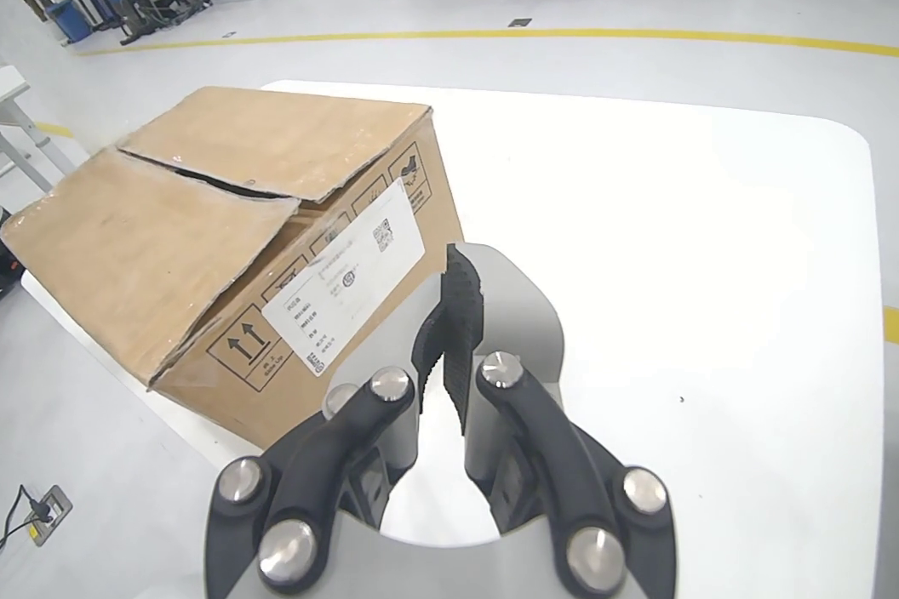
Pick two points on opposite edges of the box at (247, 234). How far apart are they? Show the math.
Real span ≈ 23.7 cm
Edge pixels: (115, 358), (390, 103)
Apparent span = √((390 − 115)² + (358 − 103)²) = 375 px
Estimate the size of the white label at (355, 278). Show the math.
Real span ≈ 12.8 cm
Edge pixels: (288, 344), (416, 221)
Apparent span = √((416 − 288)² + (344 − 221)²) = 178 px
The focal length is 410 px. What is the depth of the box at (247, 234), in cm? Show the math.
Depth = focal length × real span ÷ apparent span = 410 × 23.7 ÷ 375 = 25.9 cm
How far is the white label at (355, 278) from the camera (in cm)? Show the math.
Depth = focal length × real span ÷ apparent span = 410 × 12.8 ÷ 178 = 29.5 cm
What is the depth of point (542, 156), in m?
0.491
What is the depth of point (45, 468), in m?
1.086
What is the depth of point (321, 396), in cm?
28.9
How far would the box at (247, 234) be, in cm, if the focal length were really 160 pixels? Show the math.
Depth = focal length × real span ÷ apparent span = 160 × 23.7 ÷ 375 = 10.1 cm
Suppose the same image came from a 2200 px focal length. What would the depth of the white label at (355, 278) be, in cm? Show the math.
Depth = focal length × real span ÷ apparent span = 2200 × 12.8 ÷ 178 = 158.2 cm
